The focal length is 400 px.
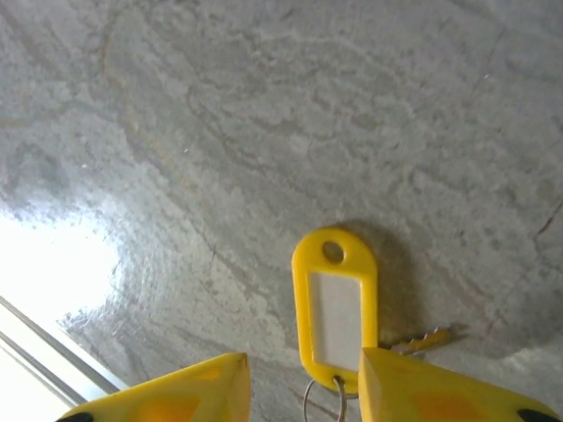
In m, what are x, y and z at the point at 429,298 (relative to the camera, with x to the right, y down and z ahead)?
(0.035, 0.020, 0.091)

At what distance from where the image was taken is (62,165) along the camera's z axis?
13.4 cm

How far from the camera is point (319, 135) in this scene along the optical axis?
0.291 feet

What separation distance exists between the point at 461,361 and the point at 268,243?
5.6cm

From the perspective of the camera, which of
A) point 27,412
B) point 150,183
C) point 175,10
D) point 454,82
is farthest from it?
point 27,412

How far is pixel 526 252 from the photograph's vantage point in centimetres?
7.7

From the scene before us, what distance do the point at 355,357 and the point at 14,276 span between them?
15.7 centimetres

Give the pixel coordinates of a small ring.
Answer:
(324, 412)

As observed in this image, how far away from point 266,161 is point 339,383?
0.215 ft

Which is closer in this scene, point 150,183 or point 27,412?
point 150,183

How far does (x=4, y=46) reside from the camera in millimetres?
125

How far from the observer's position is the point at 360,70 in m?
0.079

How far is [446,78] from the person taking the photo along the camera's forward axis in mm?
73

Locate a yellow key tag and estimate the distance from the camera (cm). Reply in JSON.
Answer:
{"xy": [335, 305], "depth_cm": 10.4}

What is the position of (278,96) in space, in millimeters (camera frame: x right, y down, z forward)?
(0, -26, 90)

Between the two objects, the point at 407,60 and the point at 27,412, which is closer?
the point at 407,60

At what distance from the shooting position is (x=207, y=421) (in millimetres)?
63

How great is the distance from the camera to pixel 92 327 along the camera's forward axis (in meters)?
0.167

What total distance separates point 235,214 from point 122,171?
0.131 ft
